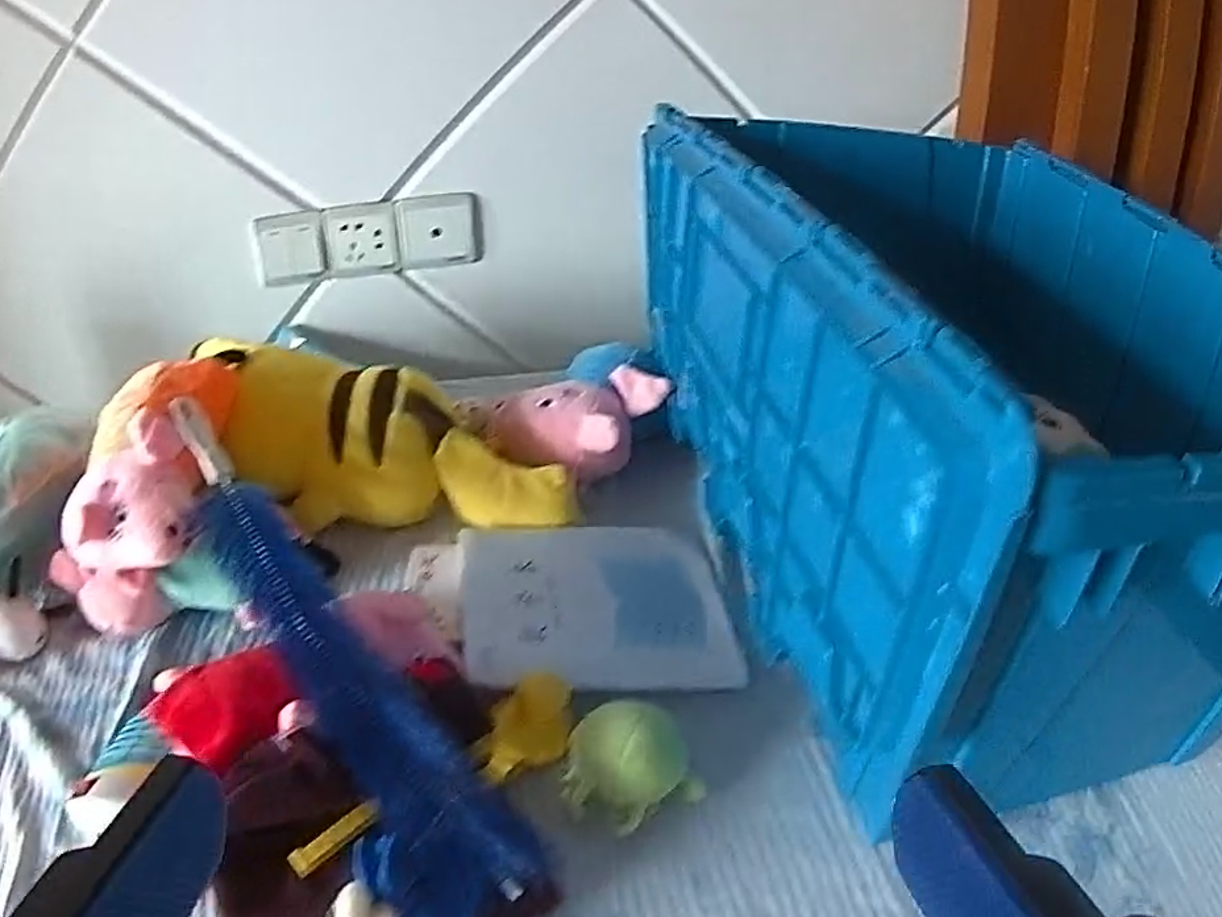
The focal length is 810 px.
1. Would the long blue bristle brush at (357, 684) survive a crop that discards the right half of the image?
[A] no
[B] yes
B
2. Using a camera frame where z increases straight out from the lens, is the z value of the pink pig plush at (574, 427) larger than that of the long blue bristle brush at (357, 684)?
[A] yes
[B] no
A
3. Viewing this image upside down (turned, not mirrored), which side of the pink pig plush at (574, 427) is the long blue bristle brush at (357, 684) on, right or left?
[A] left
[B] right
B
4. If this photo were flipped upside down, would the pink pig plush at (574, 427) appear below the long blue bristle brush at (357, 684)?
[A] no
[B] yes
B
